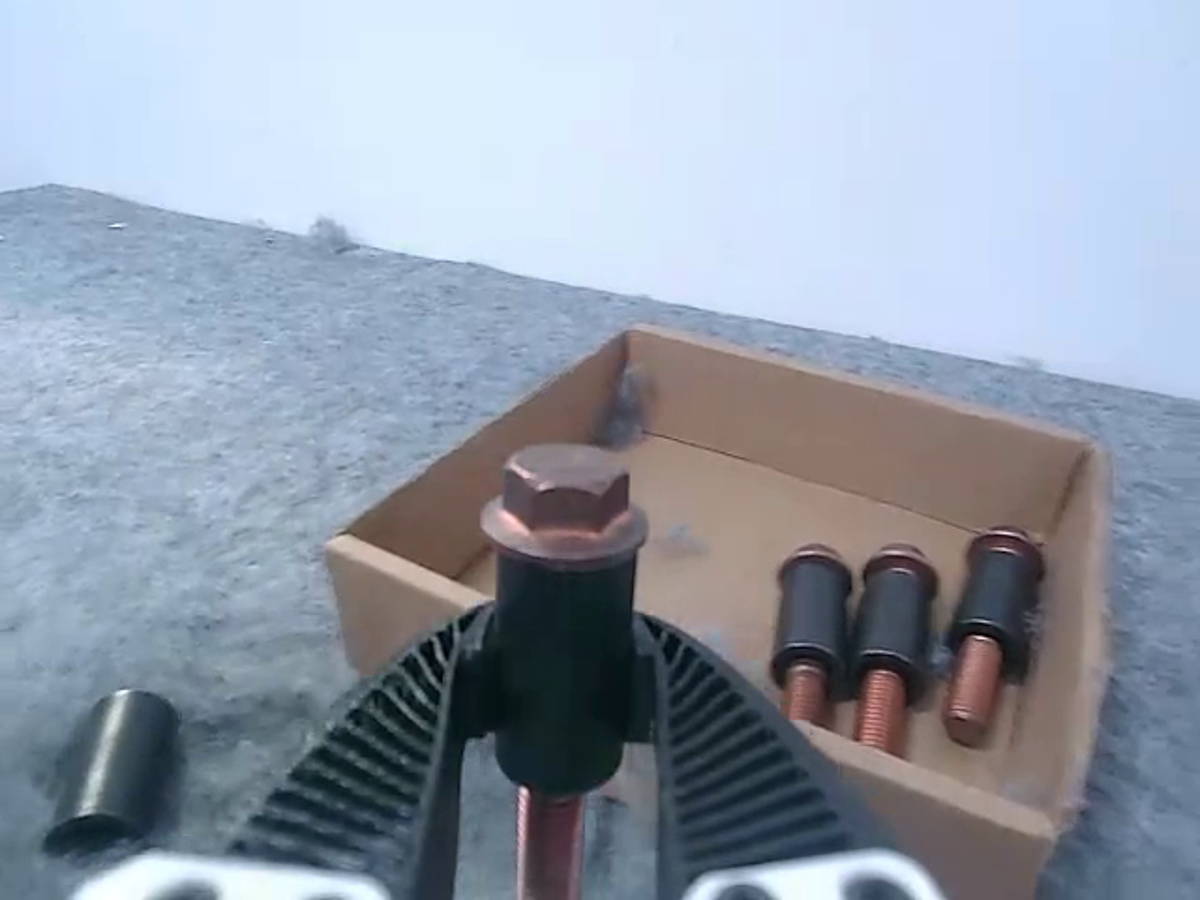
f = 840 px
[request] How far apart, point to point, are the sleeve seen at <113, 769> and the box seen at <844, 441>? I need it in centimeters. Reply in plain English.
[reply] Going straight from the sleeve seen at <113, 769> to the box seen at <844, 441> covers 21.5 cm.
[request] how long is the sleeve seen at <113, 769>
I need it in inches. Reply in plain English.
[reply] The actual length of the sleeve seen at <113, 769> is close to 1.3 in.
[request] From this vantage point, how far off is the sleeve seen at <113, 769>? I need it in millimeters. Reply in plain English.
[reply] In this image, the depth of the sleeve seen at <113, 769> is roughly 174 mm.
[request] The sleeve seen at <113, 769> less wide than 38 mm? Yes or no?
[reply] Yes
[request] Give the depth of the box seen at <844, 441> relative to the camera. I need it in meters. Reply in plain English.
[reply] In camera coordinates, the box seen at <844, 441> has a depth of 0.274 m.
